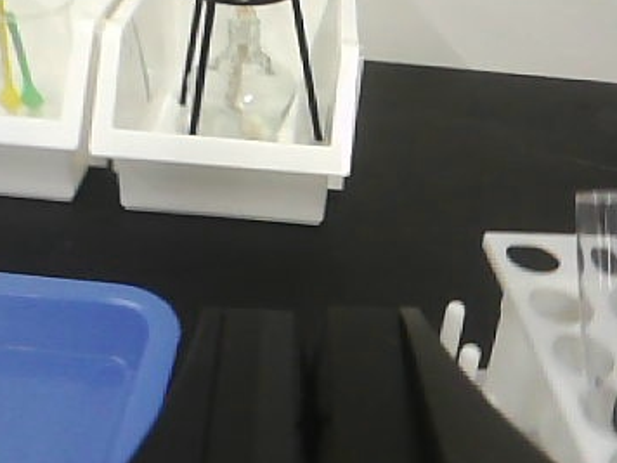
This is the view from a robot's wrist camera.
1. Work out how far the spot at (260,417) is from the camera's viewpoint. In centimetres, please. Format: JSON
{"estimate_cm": 9.2}
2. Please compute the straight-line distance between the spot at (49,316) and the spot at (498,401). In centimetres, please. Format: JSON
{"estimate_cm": 21.8}
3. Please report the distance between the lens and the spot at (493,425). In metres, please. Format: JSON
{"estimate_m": 0.088}
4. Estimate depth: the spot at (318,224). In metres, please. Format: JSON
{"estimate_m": 0.547}
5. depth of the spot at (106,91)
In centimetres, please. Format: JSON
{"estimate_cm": 49.7}
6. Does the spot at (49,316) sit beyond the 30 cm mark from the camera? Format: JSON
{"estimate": true}
